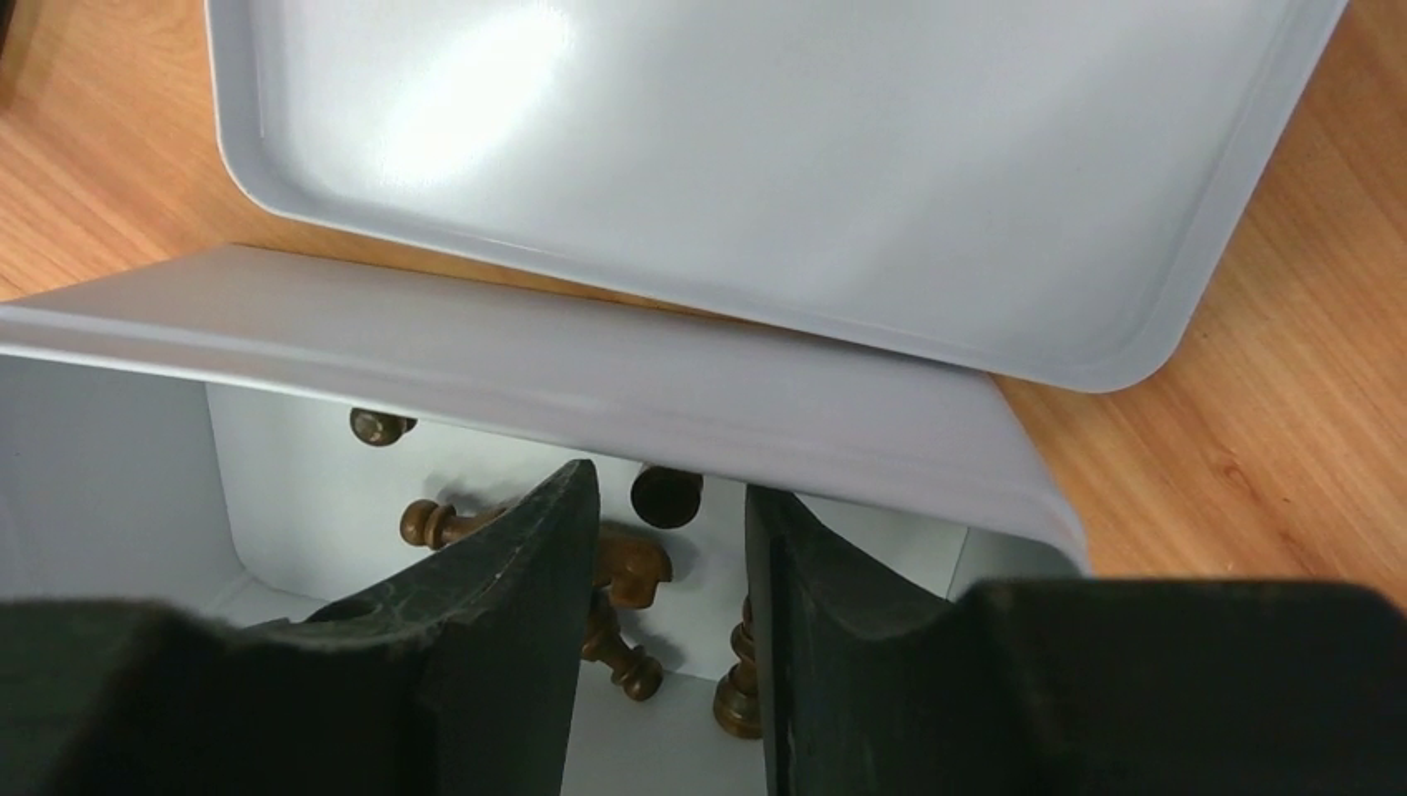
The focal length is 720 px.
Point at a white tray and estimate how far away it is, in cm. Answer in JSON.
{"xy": [939, 181], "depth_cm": 13.4}
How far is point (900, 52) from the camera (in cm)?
12.7
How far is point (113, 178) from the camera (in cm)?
16.2
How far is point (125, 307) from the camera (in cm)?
12.0
